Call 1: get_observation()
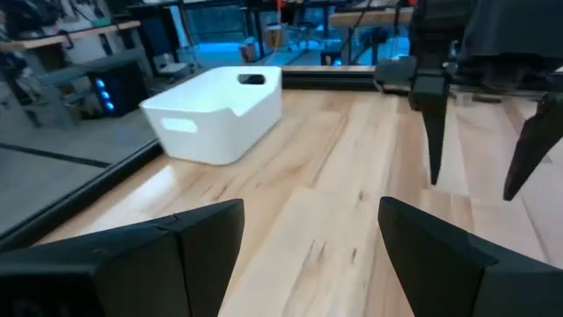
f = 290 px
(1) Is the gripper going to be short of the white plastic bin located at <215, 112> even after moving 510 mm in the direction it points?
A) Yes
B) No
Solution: B
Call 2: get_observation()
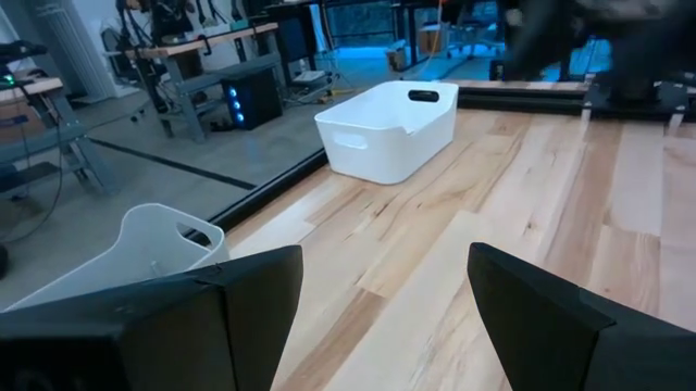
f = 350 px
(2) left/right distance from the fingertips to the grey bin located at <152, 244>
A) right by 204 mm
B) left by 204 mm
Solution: B
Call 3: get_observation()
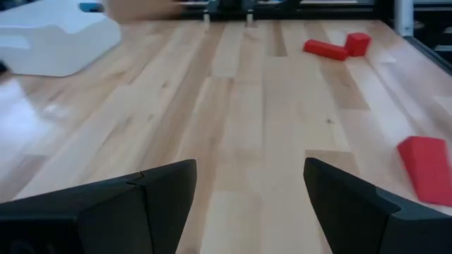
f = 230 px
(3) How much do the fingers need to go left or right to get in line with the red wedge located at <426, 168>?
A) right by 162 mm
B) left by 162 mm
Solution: A
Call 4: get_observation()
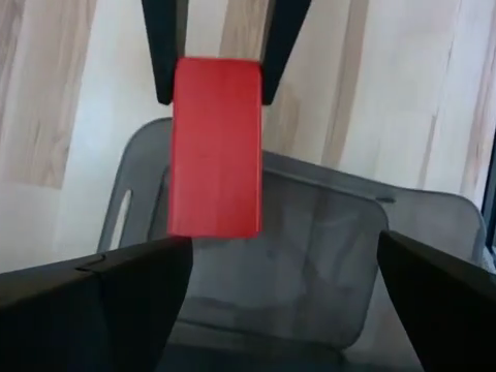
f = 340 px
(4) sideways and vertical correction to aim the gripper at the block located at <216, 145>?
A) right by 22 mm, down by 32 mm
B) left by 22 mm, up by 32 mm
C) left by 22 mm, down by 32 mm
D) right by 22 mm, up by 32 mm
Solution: B
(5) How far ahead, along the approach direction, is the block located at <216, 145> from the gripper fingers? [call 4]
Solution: 11 mm
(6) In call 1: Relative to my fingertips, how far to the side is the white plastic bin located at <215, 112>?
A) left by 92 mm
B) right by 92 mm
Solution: A
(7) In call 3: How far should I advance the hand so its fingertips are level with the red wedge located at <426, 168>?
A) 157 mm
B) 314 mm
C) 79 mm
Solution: C
